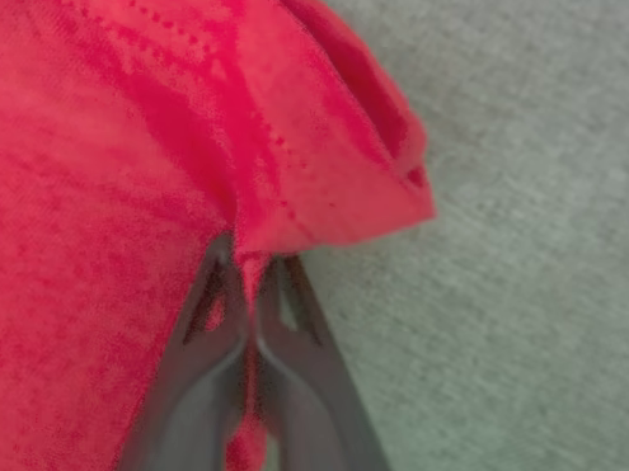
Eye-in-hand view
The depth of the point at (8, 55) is 8.9 cm.
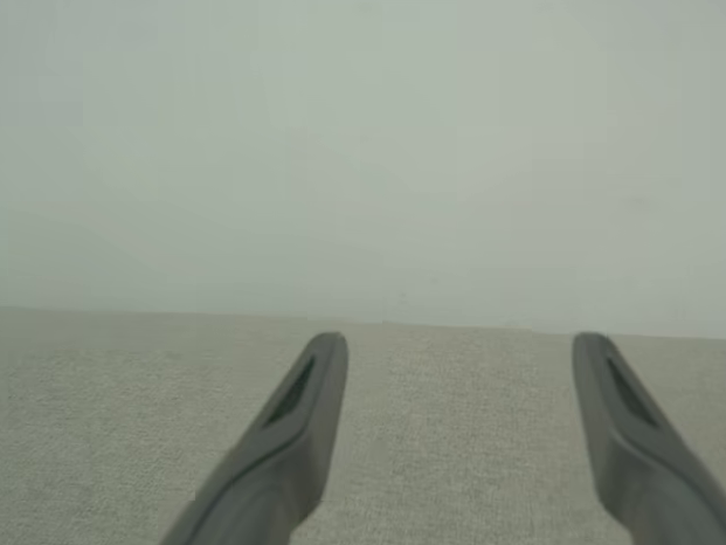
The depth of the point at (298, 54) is 64.2 cm.
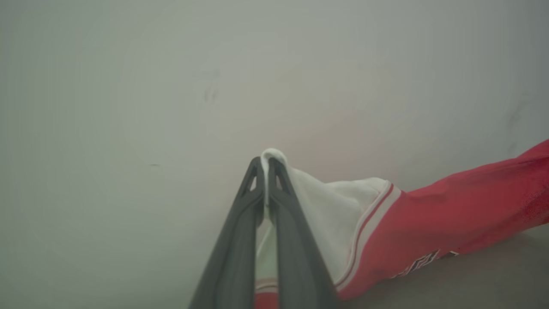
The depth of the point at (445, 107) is 41.2 cm.
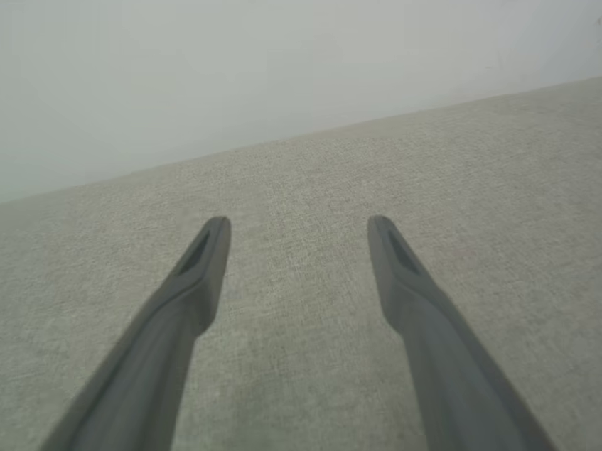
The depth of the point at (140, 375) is 6.6 cm.
